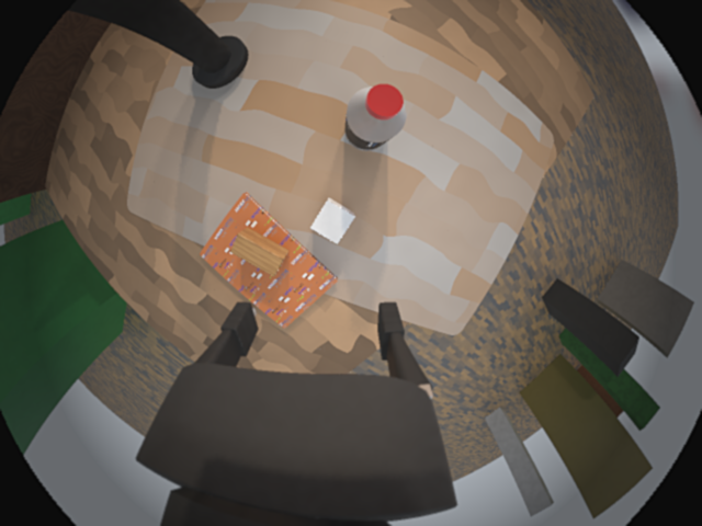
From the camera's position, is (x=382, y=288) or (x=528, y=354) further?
(x=528, y=354)

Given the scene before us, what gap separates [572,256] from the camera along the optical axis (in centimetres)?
113.7

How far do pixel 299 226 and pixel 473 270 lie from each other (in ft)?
0.956

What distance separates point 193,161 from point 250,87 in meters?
0.140

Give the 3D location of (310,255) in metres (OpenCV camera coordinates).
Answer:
(-0.058, -0.010, 0.340)

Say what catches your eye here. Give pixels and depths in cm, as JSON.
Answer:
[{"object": "block", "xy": [332, 220], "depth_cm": 29.4}, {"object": "book", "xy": [253, 283], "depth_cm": 34.5}, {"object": "bottle", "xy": [370, 125], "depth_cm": 18.6}]

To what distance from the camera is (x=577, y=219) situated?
3.418ft

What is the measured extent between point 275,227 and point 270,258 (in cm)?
5.0

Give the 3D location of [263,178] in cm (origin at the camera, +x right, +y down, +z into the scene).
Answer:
(-12.2, -11.9, 30.0)

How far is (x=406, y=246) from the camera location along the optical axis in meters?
0.346

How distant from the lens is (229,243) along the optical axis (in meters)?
0.320

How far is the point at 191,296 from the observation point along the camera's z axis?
36.1 centimetres

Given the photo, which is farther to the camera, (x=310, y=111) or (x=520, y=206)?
(x=520, y=206)

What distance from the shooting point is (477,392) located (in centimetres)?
152.5

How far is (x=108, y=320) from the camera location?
89.7 cm

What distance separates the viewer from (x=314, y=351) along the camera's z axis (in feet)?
1.348

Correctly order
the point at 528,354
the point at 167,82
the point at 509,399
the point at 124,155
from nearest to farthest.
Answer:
the point at 167,82
the point at 124,155
the point at 528,354
the point at 509,399

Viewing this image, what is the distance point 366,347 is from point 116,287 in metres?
0.573
